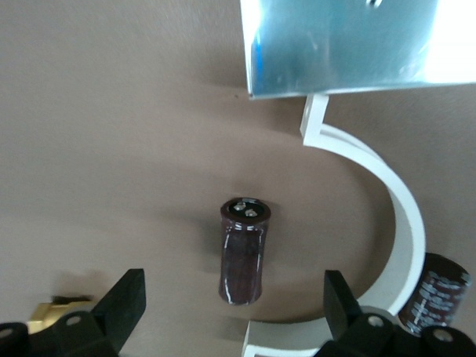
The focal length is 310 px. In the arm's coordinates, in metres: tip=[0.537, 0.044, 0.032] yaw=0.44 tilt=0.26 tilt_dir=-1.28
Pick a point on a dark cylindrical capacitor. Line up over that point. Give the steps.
Dark cylindrical capacitor: pixel (243, 251)
Going straight down, the gripper lands at: (237, 267)
Offset right in the image: about 0.004 m
Offset up in the image: about 0.011 m
Image right, in the arm's axes = (cos(yaw), sin(yaw)) = (cos(0.44), sin(0.44)) = (0.905, 0.426)
Image up, in the arm's axes = (-sin(yaw), cos(yaw)) = (-0.426, 0.905)
Move = offset right * image right + offset up * image up = 0.004 * (0.905, 0.426) + 0.011 * (-0.426, 0.905) = (-0.001, 0.012) m
New position = tip + move = (0.537, 0.044) + (-0.001, 0.012) = (0.536, 0.056) m
Distance to move = sqrt((-0.001)^2 + 0.012^2) = 0.012 m
Already lined up (within 0.02 m)? 0.012 < 0.02, so yes
